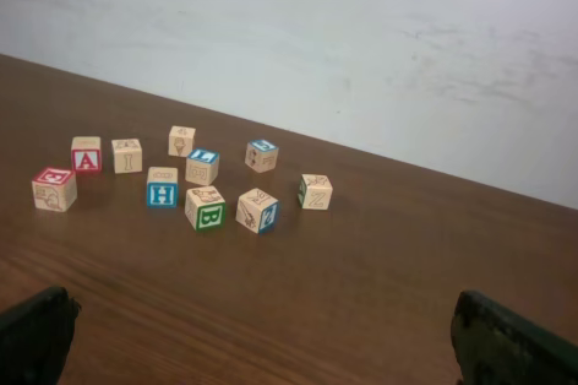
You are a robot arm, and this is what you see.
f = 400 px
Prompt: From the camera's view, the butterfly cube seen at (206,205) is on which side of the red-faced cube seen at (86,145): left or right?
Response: right

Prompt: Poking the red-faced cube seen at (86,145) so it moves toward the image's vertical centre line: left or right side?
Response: left

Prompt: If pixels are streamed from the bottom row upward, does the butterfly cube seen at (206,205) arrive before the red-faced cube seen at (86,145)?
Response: yes

